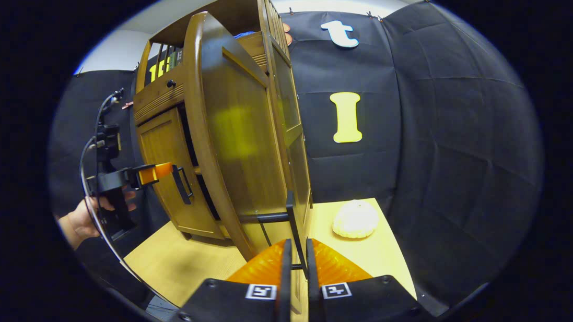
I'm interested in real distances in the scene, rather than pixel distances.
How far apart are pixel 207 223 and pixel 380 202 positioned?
3.552 ft

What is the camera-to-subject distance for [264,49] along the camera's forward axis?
30.1 cm

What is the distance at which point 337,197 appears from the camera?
103.6cm

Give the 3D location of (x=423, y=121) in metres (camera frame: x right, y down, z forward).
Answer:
(0.736, -0.255, 0.661)

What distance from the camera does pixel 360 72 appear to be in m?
0.78

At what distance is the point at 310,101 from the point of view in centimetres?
86.3

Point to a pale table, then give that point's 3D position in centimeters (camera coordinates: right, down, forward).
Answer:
(179,266), at (-45.6, 48.7, 45.0)

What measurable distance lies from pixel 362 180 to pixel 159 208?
139.9 cm

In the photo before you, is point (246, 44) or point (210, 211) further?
point (210, 211)

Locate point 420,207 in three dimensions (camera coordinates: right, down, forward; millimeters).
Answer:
(796, 309, 725)

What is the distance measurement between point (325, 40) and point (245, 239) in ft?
3.65

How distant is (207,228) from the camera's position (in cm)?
51.1

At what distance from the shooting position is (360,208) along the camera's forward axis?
0.56m

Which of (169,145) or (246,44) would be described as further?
(169,145)

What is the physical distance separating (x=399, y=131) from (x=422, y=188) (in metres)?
0.42

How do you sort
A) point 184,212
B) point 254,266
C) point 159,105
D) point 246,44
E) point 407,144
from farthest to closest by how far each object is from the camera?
point 407,144, point 184,212, point 159,105, point 246,44, point 254,266

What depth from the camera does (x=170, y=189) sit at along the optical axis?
47.7 cm

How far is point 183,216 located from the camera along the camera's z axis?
0.51m
